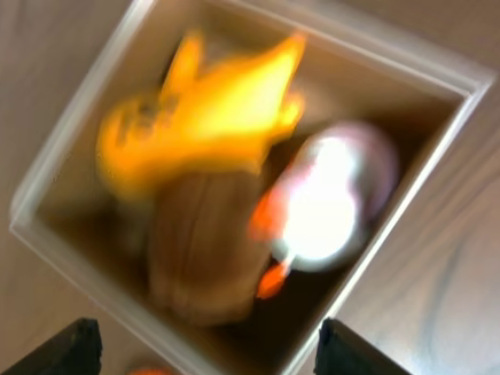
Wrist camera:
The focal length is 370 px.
How far is it from the fingertips to the brown toy? Tell me briefly. 12 centimeters, roughly.
